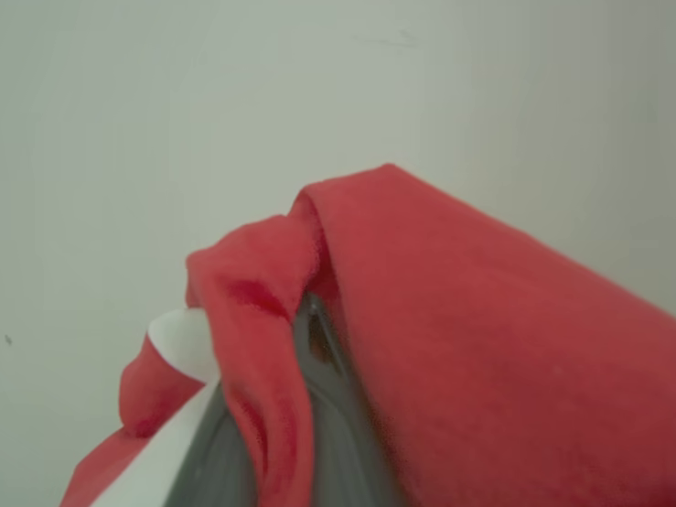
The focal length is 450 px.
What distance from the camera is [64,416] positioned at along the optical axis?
34.8 cm

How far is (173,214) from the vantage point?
0.400 meters

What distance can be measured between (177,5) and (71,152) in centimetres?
16.5

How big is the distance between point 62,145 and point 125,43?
0.360 ft

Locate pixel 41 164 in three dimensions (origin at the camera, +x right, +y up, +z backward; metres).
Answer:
(-0.241, 0.075, -0.335)

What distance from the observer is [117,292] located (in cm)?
37.2

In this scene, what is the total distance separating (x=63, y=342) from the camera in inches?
13.64

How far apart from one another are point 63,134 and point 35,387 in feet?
0.707

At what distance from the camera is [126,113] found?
0.378 m

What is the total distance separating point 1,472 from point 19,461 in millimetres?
16

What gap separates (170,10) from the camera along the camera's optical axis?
39.5cm

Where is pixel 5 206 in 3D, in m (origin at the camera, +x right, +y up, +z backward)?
(-0.264, 0.040, -0.320)

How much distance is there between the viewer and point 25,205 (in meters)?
0.328

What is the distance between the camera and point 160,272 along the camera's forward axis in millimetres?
394

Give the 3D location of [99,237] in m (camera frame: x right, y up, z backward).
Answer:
(-0.207, 0.015, -0.362)

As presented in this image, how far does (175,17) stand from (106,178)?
6.28 inches

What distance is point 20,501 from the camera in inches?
12.87
